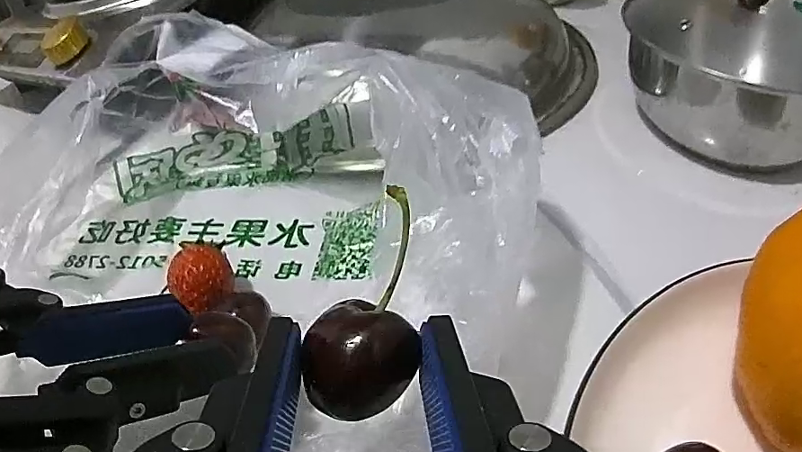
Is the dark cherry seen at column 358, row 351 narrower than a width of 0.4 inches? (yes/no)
no
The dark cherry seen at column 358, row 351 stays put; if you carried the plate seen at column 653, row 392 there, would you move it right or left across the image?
left
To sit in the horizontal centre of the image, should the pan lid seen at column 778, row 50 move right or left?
left
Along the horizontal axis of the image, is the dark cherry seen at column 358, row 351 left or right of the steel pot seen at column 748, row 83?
left
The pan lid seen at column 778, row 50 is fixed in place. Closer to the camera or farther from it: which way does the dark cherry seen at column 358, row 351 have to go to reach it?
farther
